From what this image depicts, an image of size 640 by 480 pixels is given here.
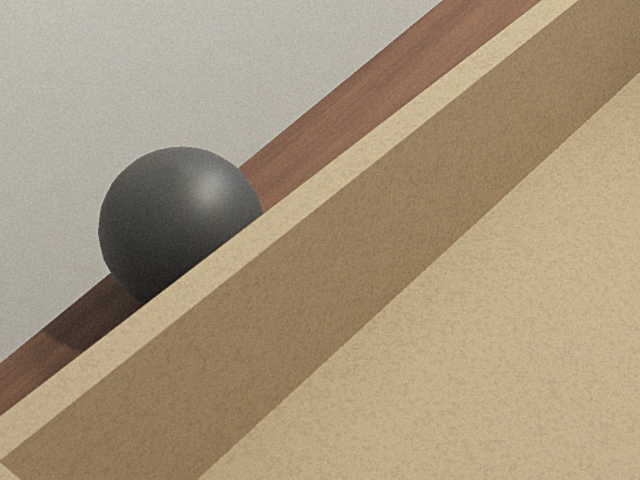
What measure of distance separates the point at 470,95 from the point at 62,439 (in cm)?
17.7

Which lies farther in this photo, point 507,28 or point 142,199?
point 507,28

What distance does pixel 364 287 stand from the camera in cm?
37.5

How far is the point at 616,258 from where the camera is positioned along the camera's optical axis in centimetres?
41.4

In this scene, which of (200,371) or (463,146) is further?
(463,146)

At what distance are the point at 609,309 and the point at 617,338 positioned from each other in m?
0.014

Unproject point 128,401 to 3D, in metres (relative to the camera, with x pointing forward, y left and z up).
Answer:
(0.293, 0.050, -0.042)

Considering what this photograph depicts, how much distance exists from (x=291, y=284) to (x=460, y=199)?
97mm

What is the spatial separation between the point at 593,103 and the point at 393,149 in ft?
0.515

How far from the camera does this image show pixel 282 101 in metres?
1.054

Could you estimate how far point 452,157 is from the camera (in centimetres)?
38.4

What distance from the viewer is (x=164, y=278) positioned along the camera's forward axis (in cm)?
36.4

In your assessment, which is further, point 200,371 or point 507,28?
point 507,28

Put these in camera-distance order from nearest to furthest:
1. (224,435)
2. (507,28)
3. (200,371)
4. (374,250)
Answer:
1. (200,371)
2. (224,435)
3. (374,250)
4. (507,28)

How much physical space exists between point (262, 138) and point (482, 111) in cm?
67.6

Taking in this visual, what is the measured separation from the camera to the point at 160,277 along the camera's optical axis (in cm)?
36.4

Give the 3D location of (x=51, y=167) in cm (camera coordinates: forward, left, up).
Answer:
(82.1, 19.6, 5.3)

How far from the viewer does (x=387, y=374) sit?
374 mm

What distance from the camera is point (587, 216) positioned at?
0.431 m

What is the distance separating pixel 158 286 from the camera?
0.367 metres

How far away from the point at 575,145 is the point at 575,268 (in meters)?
0.073

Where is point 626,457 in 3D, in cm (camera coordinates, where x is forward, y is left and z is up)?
(35.0, -9.5, -6.7)

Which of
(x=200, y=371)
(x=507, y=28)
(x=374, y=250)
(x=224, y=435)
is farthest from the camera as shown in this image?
(x=507, y=28)
